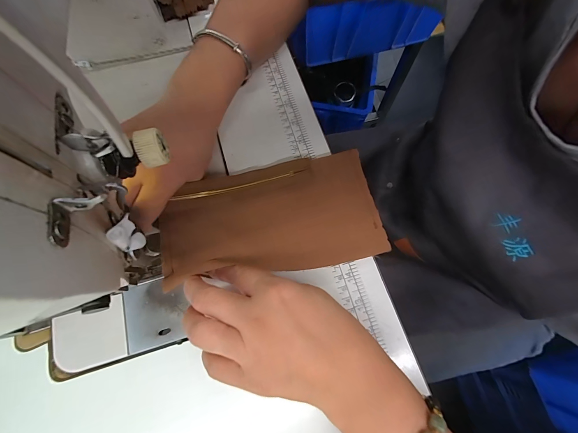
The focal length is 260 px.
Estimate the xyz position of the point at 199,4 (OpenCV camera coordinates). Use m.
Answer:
(-0.115, -0.272, 0.339)

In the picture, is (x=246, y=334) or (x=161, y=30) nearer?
(x=246, y=334)

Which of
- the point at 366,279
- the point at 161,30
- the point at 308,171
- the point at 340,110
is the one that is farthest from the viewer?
the point at 340,110

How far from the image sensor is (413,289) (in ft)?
1.064

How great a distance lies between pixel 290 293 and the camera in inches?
7.29

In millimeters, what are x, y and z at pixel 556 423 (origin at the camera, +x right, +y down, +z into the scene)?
(486, 377, 480)

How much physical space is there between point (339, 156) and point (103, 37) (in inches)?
11.45

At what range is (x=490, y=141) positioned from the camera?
0.221m

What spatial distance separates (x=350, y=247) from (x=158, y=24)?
339 mm

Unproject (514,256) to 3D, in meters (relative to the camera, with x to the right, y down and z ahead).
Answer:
(0.177, 0.031, 0.207)

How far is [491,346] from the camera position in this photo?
0.336 metres

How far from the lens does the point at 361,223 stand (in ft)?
0.847

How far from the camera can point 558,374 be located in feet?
1.504

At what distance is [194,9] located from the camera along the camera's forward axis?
0.339 metres

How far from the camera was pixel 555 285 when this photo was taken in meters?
0.186

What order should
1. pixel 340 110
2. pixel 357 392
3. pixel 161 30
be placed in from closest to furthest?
pixel 357 392, pixel 161 30, pixel 340 110

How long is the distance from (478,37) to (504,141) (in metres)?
0.088

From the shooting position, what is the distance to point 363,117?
0.813 m

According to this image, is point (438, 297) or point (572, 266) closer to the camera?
point (572, 266)

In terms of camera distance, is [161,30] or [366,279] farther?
[161,30]

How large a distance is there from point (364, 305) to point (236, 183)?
0.167 metres

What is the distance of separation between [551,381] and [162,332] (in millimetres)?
659

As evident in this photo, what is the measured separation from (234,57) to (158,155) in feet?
0.521
